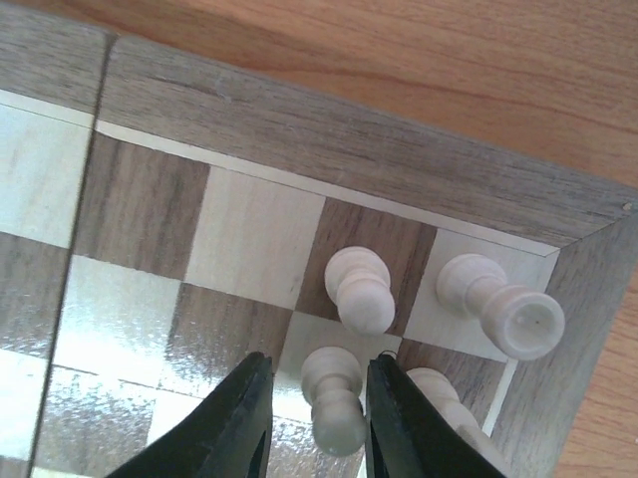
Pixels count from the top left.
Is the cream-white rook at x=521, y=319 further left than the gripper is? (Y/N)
N
